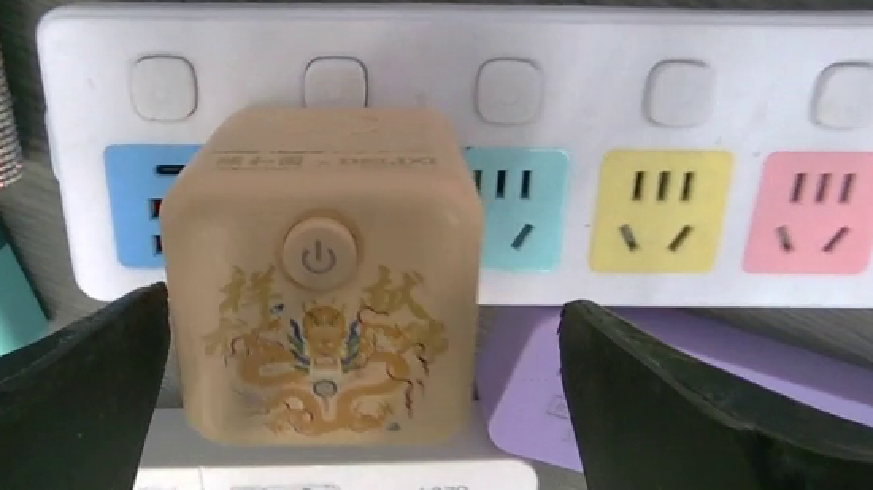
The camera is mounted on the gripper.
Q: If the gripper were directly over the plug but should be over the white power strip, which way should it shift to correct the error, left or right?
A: right
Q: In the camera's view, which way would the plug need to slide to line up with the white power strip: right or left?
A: right
